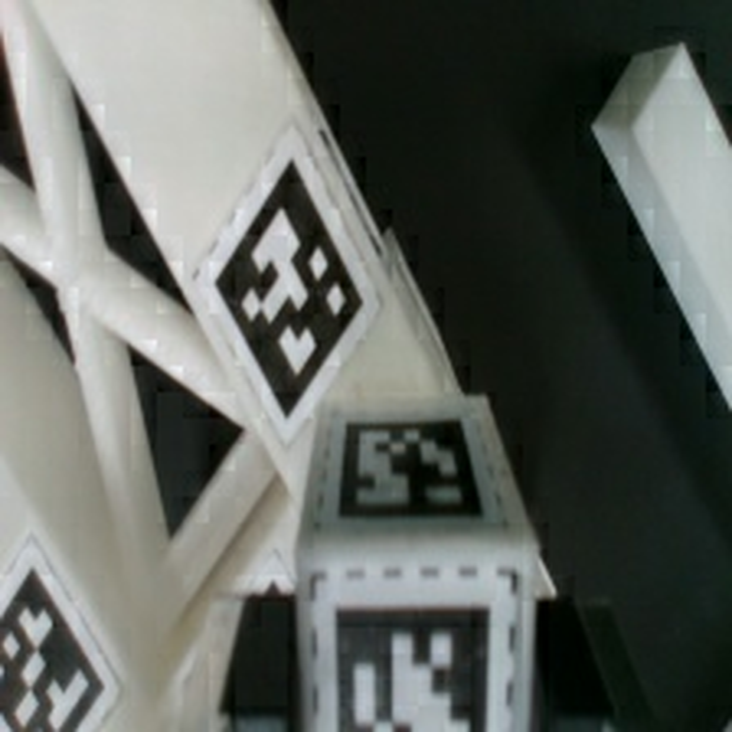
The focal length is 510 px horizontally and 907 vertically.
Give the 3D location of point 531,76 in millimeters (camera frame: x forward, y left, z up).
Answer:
(189, -58, 58)

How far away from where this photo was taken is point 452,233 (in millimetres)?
196

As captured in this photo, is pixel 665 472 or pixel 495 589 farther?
pixel 665 472

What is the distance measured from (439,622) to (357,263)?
4.5cm

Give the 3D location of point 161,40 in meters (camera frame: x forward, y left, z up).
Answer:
(0.091, 0.037, 0.031)

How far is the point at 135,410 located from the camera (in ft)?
0.385

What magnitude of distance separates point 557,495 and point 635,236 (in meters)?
0.064

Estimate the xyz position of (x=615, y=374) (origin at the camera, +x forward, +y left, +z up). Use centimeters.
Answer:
(20.4, -9.6, -0.3)

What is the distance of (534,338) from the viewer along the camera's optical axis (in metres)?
0.202

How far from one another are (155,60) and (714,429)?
0.709 ft

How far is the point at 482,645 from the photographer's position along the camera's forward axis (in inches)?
2.50

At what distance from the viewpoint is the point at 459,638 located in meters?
0.063

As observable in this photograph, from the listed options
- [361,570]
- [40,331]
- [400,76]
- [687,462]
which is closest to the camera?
[361,570]

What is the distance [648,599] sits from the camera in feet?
0.712

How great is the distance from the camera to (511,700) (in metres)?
0.065

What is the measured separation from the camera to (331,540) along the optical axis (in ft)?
0.207

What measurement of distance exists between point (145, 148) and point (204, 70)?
1.3 centimetres

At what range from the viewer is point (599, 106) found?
19.1 centimetres

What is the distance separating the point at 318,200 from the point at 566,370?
14.1cm

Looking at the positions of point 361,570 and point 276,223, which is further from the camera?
point 276,223

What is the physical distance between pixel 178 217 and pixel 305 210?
2.3 centimetres

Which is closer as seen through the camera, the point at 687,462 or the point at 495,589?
the point at 495,589

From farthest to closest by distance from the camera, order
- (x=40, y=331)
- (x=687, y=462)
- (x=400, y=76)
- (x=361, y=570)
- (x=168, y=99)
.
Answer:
(x=687, y=462), (x=400, y=76), (x=40, y=331), (x=168, y=99), (x=361, y=570)
